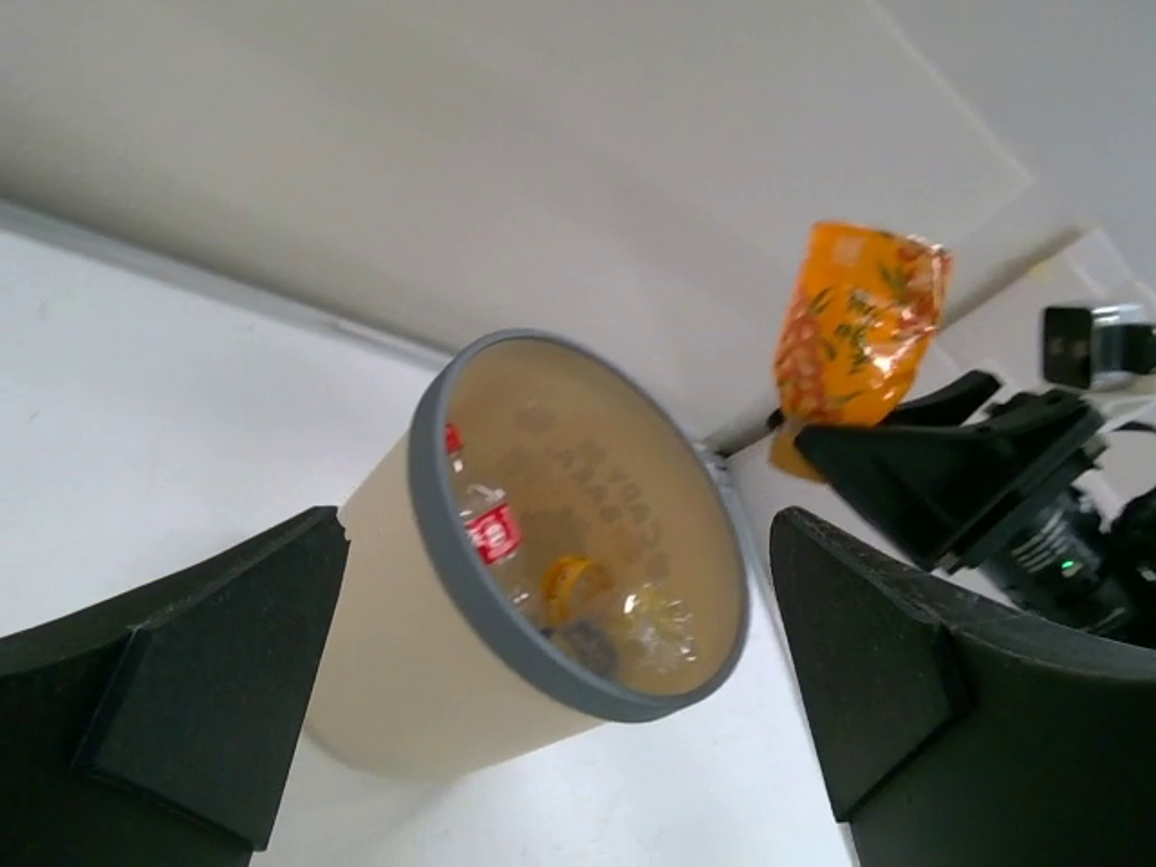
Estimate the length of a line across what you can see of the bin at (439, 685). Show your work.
True size ≈ 20.9 cm
Opposite edges: (447, 368), (552, 741)
Size in the image = √((552 − 447)² + (741 − 368)²) = 387 px
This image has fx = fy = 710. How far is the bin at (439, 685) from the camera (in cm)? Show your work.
Distance from the camera = focal length × true size / size in the image = 710 × 20.9 / 387 = 38.3 cm
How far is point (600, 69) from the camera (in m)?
0.57
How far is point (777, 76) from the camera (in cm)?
61.3
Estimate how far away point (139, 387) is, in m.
0.52
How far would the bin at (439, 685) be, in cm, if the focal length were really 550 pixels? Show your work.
Distance from the camera = focal length × true size / size in the image = 550 × 20.9 / 387 = 29.7 cm
